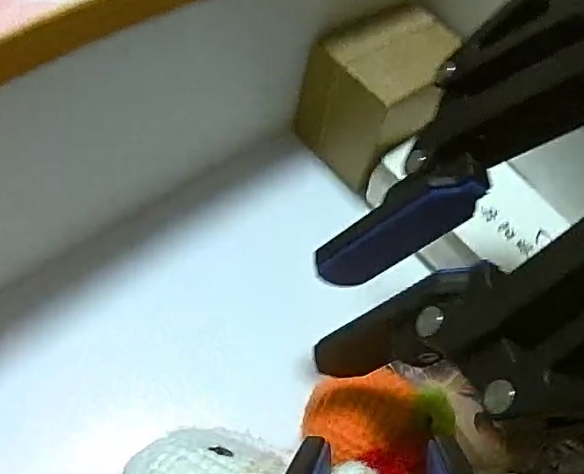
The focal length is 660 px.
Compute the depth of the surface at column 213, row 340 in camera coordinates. Roughly 9.3 in from the viewpoint.
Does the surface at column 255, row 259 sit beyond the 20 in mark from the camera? No.
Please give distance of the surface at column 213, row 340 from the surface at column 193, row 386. It's about 0.8 in.
